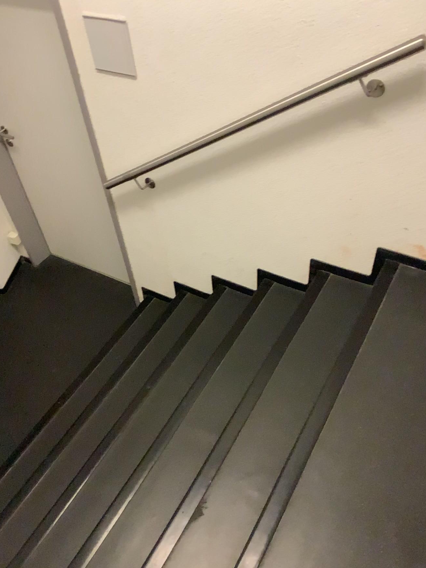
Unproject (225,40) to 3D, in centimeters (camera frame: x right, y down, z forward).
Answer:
(4, -84, 179)

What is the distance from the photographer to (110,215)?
112 inches

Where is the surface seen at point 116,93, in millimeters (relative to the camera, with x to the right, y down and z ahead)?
(-416, -815, 2219)

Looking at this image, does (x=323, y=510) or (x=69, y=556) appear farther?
(x=69, y=556)

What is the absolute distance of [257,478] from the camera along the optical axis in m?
1.67

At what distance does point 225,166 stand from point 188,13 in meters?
0.61

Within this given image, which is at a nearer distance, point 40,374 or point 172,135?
point 172,135

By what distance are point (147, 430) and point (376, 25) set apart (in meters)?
1.71

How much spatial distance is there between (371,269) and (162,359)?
1.10 meters

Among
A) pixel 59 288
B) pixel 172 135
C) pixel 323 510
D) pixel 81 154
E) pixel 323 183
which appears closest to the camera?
pixel 323 510

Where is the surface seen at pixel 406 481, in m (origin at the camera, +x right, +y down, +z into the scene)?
(0.54, 0.56, 1.46)

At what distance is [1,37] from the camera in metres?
2.56

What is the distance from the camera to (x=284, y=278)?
2.48m

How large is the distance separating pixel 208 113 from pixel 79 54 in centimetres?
63

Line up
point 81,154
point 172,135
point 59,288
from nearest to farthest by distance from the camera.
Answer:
point 172,135 → point 81,154 → point 59,288

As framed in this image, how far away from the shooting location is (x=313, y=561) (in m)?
1.34

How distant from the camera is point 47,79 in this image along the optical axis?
8.46ft

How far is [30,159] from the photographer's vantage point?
3.15 metres

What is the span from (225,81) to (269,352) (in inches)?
41.9

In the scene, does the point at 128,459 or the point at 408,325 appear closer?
the point at 408,325

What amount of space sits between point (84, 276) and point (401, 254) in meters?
2.30

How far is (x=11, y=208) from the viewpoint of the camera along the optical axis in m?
3.39

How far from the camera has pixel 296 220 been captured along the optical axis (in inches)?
86.1
